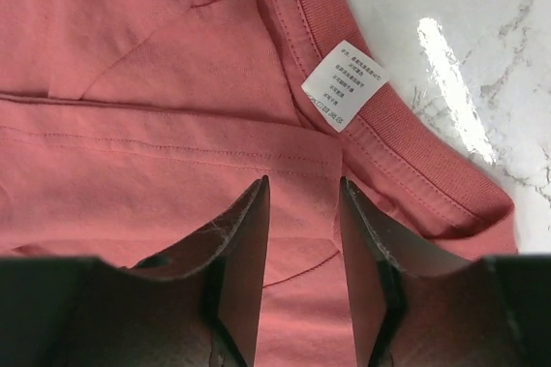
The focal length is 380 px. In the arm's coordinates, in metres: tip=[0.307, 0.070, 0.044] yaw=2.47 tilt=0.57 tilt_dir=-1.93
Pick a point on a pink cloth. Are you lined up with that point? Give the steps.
Pink cloth: at (167, 28)
Where the gripper would land: (312, 167)
Offset right in the image: about -0.063 m
Offset up in the image: about 0.060 m
Image right, in the arm's axes = (cos(yaw), sin(yaw)) = (cos(2.47), sin(2.47)) = (-0.783, 0.622)
Image up, in the arm's axes = (-sin(yaw), cos(yaw)) = (-0.622, -0.783)
Move = offset right * image right + offset up * image up = -0.063 * (-0.783, 0.622) + 0.060 * (-0.622, -0.783) = (0.012, -0.086) m
New position = tip + move = (0.307, 0.070) + (0.012, -0.086) = (0.319, -0.016) m
Length of the move = sqrt(0.012^2 + (-0.086)^2) = 0.087 m
Lined up (within 0.02 m)? 0.087 >= 0.02, so no
